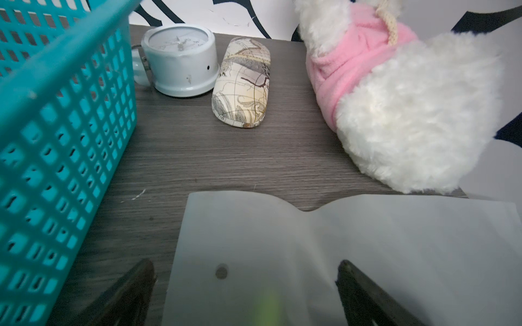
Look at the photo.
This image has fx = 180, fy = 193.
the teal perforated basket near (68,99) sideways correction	97 millimeters to the left
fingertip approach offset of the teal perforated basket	37 millimeters
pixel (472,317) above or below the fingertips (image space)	below
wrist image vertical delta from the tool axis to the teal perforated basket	74 millimeters up
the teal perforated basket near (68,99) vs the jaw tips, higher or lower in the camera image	higher
